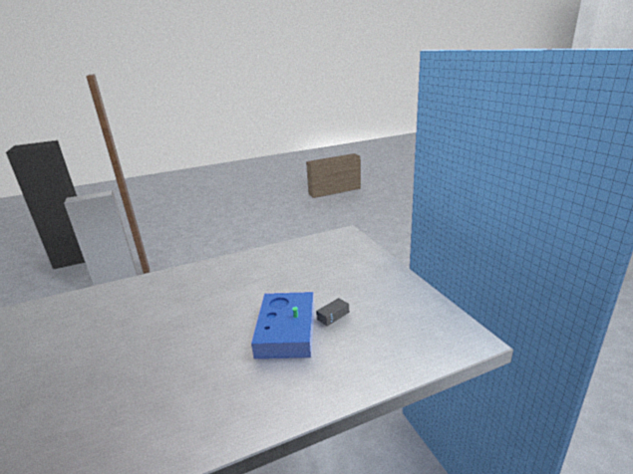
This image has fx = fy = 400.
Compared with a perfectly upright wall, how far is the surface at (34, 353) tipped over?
~90°

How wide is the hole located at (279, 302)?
~3.6 centimeters

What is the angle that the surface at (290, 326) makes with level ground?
~0°

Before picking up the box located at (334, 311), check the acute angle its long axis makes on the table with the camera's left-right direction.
~41°

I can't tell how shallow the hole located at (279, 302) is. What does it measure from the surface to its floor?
~0.7 centimeters

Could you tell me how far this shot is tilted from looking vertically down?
~64°

